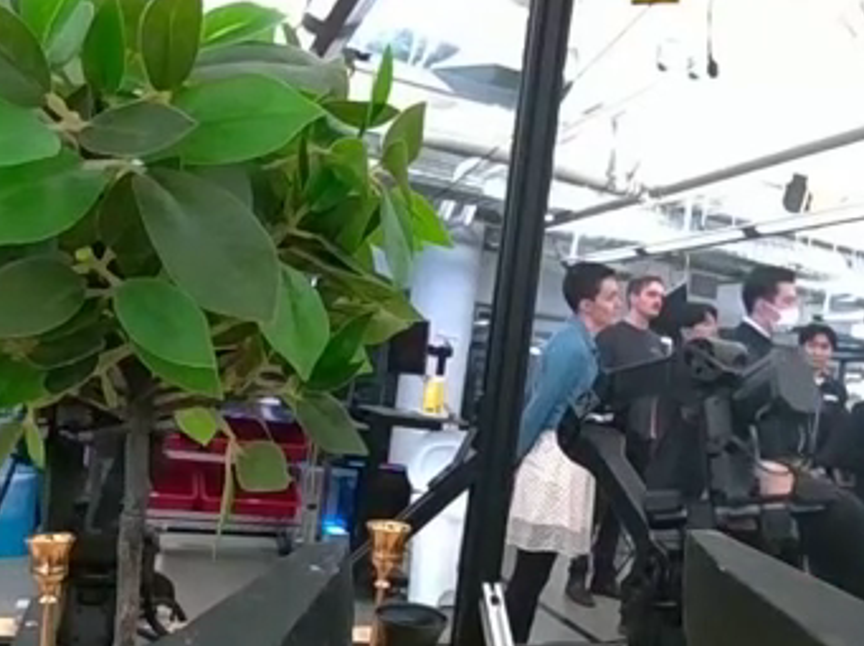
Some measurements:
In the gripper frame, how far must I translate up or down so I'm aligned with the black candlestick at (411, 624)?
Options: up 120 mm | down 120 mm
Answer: down 120 mm
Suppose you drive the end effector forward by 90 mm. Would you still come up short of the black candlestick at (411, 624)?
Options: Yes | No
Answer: Yes
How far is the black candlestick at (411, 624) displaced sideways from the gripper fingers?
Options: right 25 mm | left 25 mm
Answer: left 25 mm
